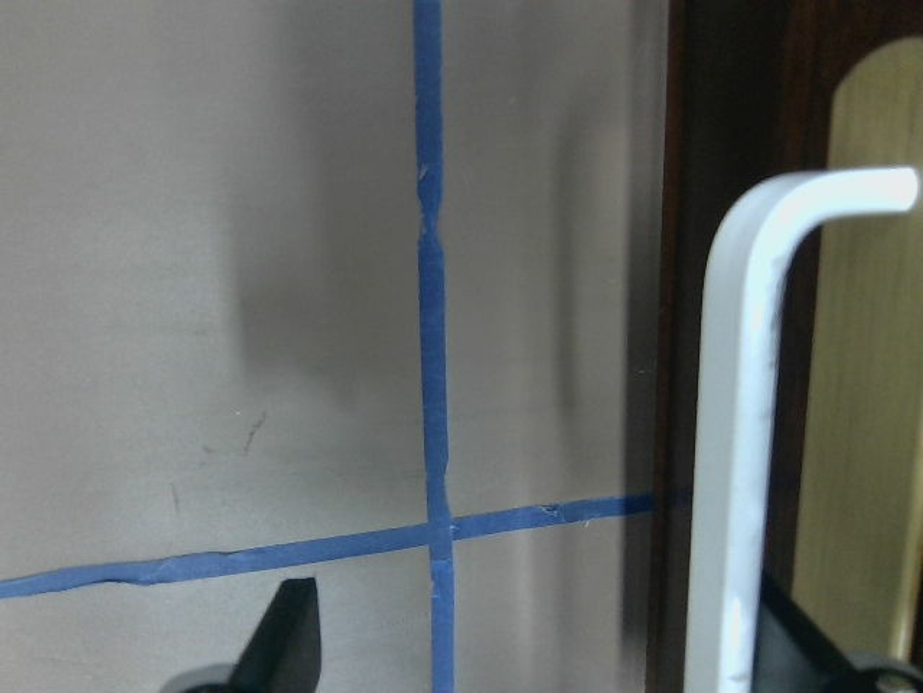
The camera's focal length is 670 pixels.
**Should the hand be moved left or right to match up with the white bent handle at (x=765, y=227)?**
Right.

